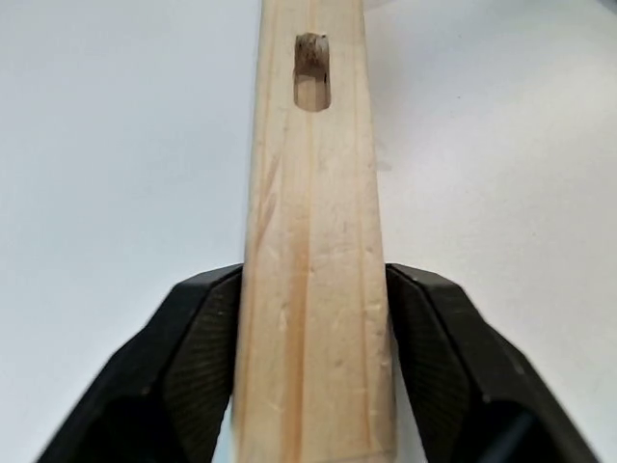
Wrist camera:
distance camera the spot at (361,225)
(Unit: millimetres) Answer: 85 mm
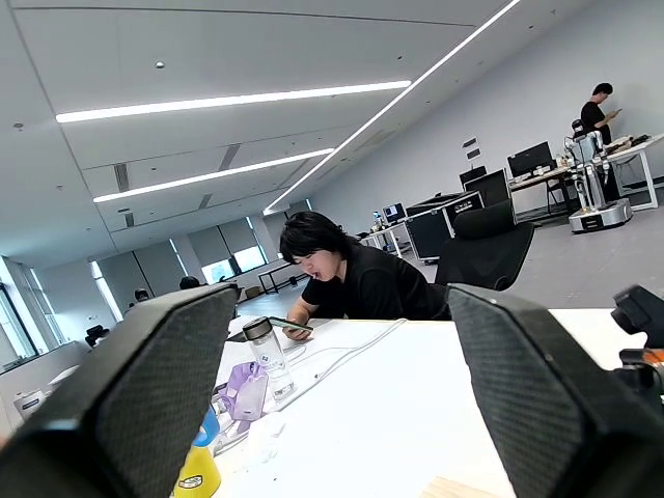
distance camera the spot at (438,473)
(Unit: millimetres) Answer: 375 mm
